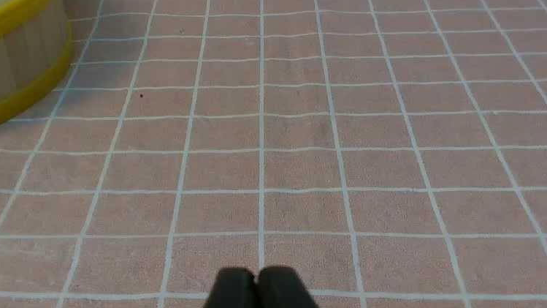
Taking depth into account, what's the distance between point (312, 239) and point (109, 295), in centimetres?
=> Approximately 10.6 centimetres.
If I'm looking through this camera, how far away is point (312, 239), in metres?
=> Approximately 0.347 metres.
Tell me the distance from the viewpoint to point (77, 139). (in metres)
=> Approximately 0.425 metres.
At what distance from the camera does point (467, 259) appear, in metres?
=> Approximately 0.337 metres.
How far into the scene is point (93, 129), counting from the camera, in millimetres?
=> Approximately 434 millimetres.
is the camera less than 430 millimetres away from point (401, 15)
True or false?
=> False.
